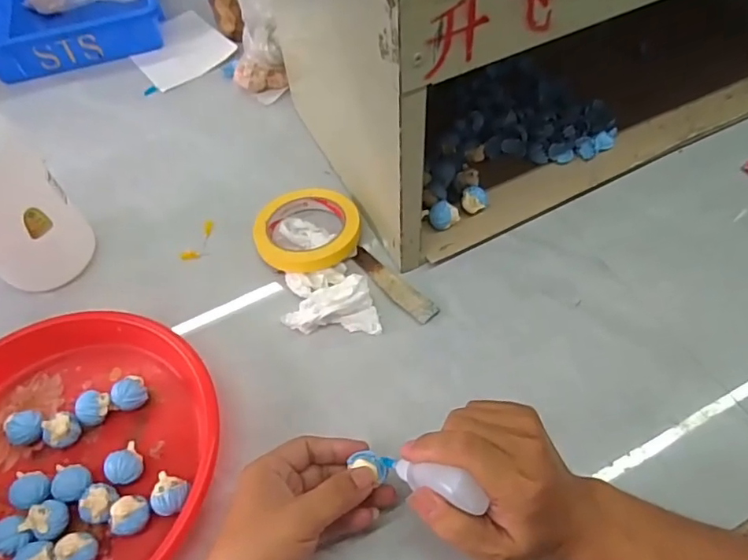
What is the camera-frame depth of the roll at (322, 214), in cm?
56.3
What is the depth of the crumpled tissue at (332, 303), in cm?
51.4
